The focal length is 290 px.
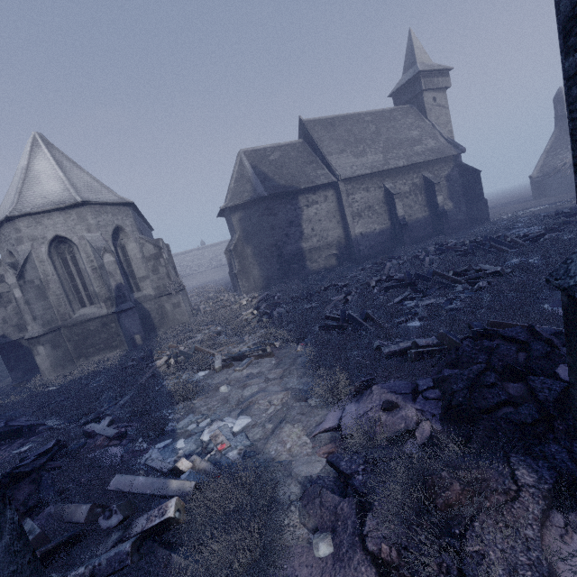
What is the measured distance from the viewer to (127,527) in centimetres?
338

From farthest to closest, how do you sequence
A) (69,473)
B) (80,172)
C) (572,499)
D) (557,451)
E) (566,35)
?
(80,172)
(69,473)
(557,451)
(572,499)
(566,35)

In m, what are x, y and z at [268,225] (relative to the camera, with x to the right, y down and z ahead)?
(-1.55, -4.79, 22.05)

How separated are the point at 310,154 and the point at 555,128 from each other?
37933 mm

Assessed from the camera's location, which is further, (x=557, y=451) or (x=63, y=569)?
(x=63, y=569)

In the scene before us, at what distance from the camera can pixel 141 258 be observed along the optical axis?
16.0 m

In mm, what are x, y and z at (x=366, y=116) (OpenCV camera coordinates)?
(7341, -16166, 27156)

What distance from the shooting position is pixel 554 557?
2.15 m

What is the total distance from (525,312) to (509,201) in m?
58.0

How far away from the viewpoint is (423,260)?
14664 millimetres

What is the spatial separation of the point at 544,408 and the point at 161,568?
14.0 ft

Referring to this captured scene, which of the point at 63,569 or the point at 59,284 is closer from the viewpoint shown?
the point at 63,569

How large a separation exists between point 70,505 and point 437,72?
38039 millimetres

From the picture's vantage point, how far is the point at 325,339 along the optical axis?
26.2 ft

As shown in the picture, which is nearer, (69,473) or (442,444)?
(442,444)

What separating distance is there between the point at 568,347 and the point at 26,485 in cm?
769

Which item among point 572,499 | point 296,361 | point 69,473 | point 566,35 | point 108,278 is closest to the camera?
point 566,35

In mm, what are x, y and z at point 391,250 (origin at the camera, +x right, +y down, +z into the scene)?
(8884, -3297, 24828)

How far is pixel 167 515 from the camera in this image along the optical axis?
3.25 m

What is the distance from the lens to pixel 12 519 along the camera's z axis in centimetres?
127

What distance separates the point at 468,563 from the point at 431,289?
29.5 ft

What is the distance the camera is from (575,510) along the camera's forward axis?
2385 millimetres

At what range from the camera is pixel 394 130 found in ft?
88.1
